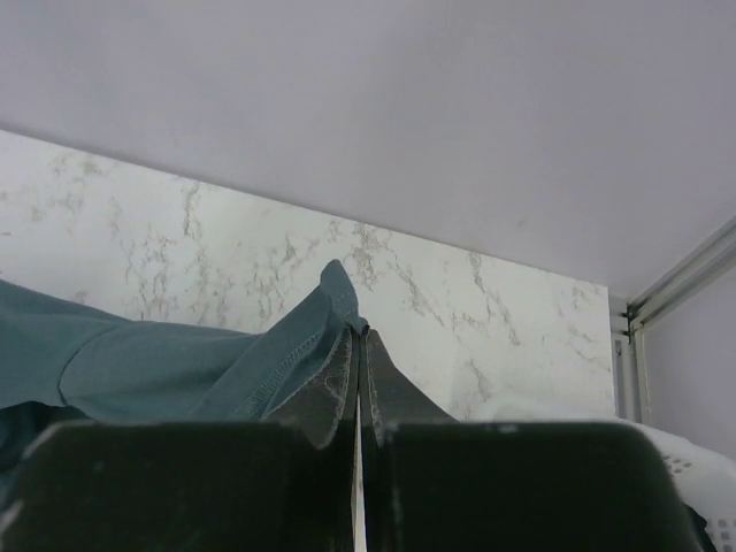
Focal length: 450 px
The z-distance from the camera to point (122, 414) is 0.337 meters.
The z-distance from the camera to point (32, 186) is 0.639 meters.
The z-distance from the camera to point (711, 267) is 0.533 meters.
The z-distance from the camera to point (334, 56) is 0.465 meters.
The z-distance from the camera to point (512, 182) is 0.536 meters.
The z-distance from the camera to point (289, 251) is 0.620 meters.
